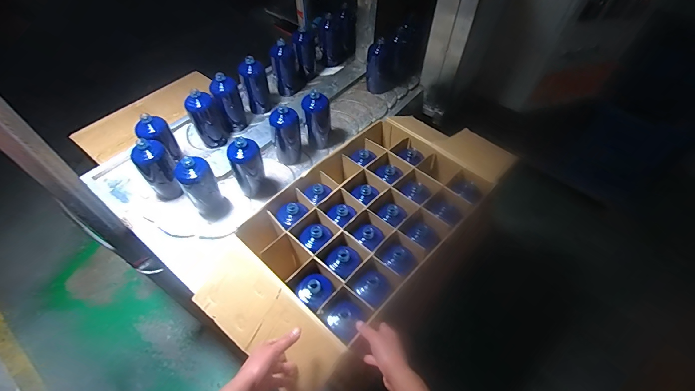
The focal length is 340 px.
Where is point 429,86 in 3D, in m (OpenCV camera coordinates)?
(0.300, -0.397, 1.247)

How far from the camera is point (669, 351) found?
3.465ft

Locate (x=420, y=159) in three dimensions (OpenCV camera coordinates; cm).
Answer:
(20.0, -9.8, 93.9)

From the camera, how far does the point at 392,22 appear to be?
1204 mm

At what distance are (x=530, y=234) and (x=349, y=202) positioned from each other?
144.0 centimetres

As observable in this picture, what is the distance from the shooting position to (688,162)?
6.754 ft

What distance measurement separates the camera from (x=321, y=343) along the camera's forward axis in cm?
64.9

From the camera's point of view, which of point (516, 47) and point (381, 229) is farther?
point (516, 47)

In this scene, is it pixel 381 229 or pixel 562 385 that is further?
pixel 562 385

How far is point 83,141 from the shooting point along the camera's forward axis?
1.216 m

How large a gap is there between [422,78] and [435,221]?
0.662 metres

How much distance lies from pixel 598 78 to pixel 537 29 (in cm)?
43.8

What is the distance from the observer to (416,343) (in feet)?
6.899

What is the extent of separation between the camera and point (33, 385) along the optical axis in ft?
4.012

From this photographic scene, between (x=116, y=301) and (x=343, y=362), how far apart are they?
0.996 m

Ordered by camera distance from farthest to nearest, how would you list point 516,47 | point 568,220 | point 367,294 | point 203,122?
1. point 568,220
2. point 516,47
3. point 203,122
4. point 367,294

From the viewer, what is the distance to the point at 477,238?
2.059 m

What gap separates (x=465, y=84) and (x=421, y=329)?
4.792 ft

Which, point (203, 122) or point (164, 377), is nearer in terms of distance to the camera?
point (203, 122)

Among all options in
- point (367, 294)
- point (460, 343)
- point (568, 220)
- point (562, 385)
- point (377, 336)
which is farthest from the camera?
point (460, 343)

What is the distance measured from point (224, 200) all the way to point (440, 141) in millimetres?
626

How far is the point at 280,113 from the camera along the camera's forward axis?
35.96 inches

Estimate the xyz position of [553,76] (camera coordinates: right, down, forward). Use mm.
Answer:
(761, -442, 1263)
